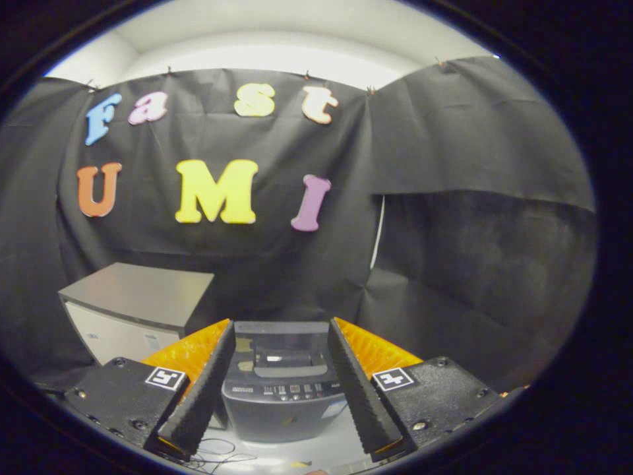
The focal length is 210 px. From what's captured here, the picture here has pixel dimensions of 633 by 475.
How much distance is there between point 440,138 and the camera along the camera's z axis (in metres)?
0.542

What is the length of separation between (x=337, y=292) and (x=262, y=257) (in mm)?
438

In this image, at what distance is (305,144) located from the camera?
2.816 feet

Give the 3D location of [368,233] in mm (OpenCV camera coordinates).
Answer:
(246, -20, 974)

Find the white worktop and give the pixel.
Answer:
[319, 452]

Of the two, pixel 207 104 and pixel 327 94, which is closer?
pixel 207 104

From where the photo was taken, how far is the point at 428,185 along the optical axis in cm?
61.7

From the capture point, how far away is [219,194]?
0.805 metres

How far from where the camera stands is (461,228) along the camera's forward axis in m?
0.579

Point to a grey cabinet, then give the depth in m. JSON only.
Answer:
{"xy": [134, 309], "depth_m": 0.281}

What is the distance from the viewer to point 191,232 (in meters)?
0.807

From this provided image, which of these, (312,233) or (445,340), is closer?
(445,340)

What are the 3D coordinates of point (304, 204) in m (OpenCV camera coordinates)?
(-0.051, -0.167, 0.922)

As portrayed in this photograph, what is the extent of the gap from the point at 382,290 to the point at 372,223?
35.6cm

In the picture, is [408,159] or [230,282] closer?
[408,159]

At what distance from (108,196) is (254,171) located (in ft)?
2.441

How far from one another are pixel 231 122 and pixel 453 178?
0.893 m

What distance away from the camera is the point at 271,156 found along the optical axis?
0.822 meters

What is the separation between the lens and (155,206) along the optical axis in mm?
726
